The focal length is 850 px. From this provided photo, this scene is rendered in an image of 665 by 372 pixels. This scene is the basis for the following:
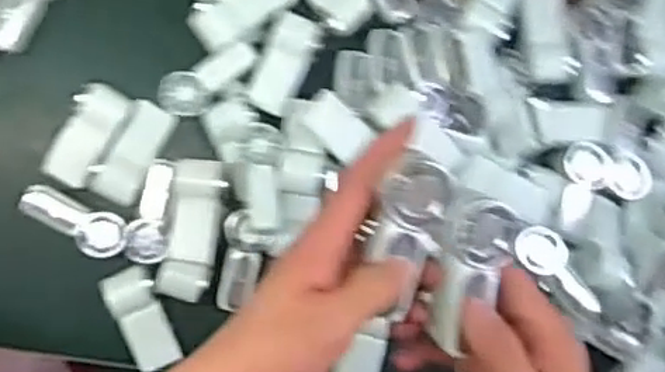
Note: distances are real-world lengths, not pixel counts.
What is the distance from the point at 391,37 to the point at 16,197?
14.45 inches

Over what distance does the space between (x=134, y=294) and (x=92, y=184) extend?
0.105 meters

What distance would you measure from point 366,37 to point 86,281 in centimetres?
33.5

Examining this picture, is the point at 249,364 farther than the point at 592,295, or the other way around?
the point at 592,295

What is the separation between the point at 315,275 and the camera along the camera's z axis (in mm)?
445

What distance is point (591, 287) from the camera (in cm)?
78.9

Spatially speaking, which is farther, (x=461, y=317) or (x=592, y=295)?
(x=592, y=295)

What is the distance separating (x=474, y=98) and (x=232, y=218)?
9.44 inches

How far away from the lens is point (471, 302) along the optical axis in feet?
1.563

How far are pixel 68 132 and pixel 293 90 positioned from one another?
205 mm

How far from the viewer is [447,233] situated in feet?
1.526

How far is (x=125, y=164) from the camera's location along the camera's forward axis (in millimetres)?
746

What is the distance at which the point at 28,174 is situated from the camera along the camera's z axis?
2.452ft

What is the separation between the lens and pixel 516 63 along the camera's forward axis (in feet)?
2.556

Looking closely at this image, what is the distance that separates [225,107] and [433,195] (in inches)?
13.63

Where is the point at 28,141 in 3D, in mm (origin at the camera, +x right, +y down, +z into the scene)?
(-271, -40, 747)

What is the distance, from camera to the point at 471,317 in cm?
47.6

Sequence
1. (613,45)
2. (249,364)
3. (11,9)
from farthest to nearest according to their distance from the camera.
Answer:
(613,45) > (11,9) > (249,364)

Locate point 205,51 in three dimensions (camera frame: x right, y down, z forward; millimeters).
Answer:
(-114, -121, 759)

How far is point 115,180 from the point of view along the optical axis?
745mm

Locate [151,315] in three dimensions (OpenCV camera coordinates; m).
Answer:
(-0.163, 0.116, 0.755)

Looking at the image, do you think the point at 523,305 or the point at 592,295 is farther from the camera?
the point at 592,295

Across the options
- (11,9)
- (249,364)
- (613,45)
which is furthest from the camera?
(613,45)
